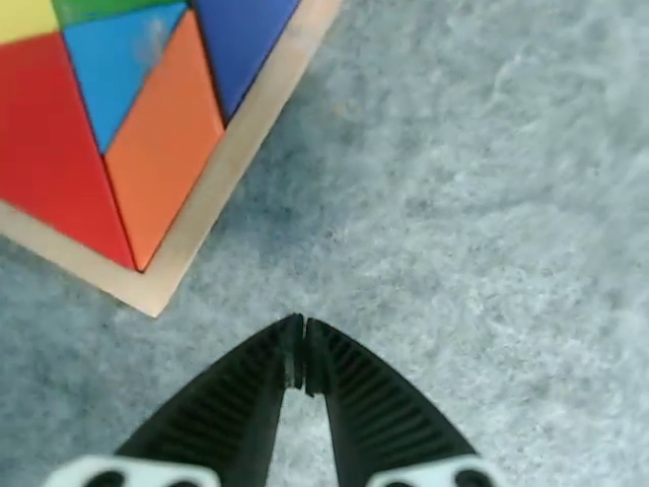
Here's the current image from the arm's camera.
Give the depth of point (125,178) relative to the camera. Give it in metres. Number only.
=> 0.130
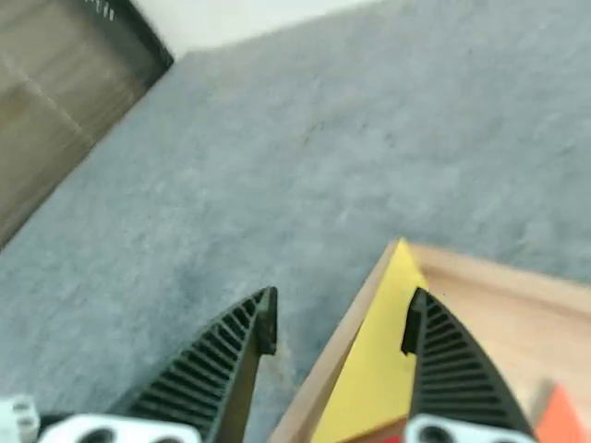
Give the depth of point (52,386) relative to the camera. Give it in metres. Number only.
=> 0.288
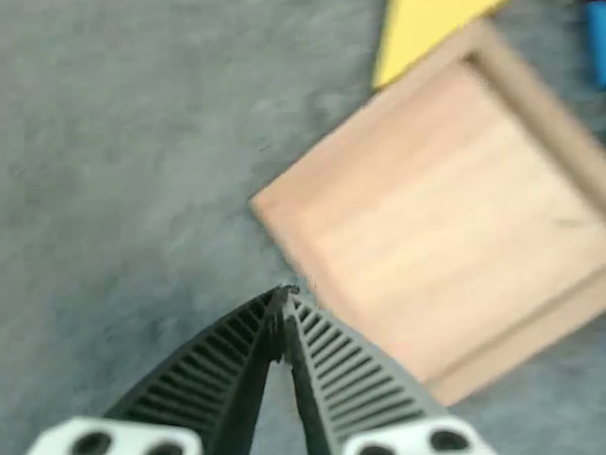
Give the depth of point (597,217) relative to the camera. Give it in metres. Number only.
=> 0.179
